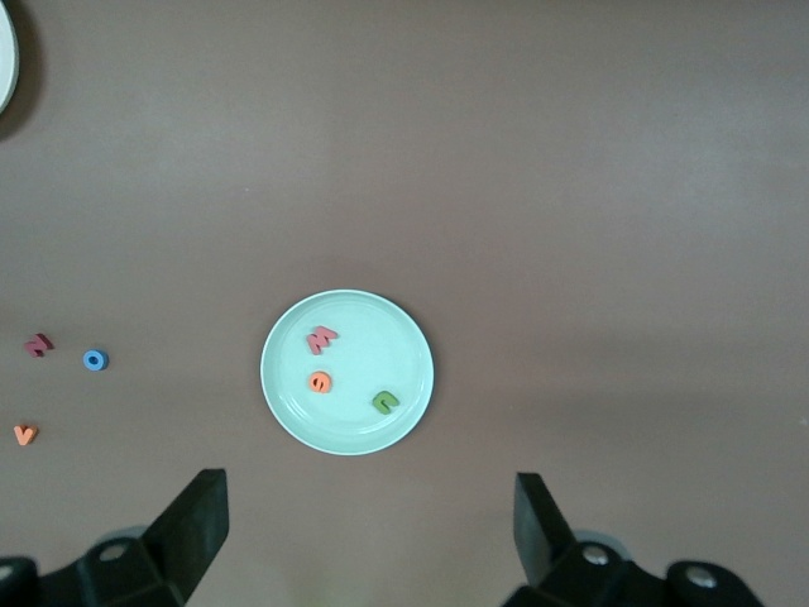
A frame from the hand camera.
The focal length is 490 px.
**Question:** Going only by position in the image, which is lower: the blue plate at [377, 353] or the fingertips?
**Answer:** the fingertips

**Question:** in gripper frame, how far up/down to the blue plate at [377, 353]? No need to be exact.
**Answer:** 0.04 meters down

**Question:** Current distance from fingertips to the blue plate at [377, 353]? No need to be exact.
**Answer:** around 0.41 meters

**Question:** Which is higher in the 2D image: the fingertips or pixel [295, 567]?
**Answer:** the fingertips

